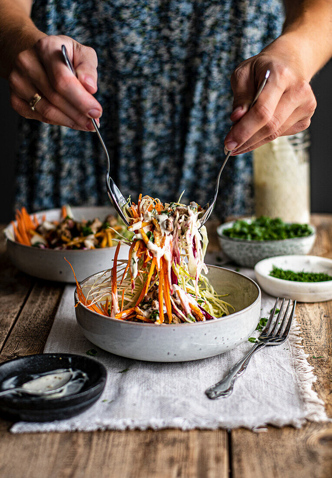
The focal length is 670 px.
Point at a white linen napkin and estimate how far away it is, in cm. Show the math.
Pixel: (187, 386)
Edge pixels: (15, 424), (317, 395)
Size in pixels = sqrt((317 - 15)^2 + (424 - 395)^2) = 303 px
Actual size ≈ 28.1 cm
Depth = focal length * actual size / size in pixels = 670 * 28.1 / 303 = 62.1 cm
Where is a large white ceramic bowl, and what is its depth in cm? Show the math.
Pixel: (177, 333)
Edge pixels: (89, 339), (259, 313)
Size in pixels = sqrt((259 - 89)^2 + (339 - 313)^2) = 172 px
Actual size ≈ 16.5 cm
Depth = focal length * actual size / size in pixels = 670 * 16.5 / 172 = 64.3 cm
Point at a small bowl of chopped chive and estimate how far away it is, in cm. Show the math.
Pixel: (263, 239)
Edge pixels: (219, 240), (315, 237)
Size in pixels = sqrt((315 - 219)^2 + (240 - 237)^2) = 96 px
Actual size ≈ 13.2 cm
Depth = focal length * actual size / size in pixels = 670 * 13.2 / 96 = 92.1 cm
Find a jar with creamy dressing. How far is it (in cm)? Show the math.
Pixel: (283, 178)
Edge pixels: (283, 219), (284, 136)
Size in pixels = sqrt((284 - 283)^2 + (219 - 136)^2) = 83 px
Actual size ≈ 12.6 cm
Depth = focal length * actual size / size in pixels = 670 * 12.6 / 83 = 101.7 cm
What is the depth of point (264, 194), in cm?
102.6
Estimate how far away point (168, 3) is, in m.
1.187
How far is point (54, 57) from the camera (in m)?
0.691
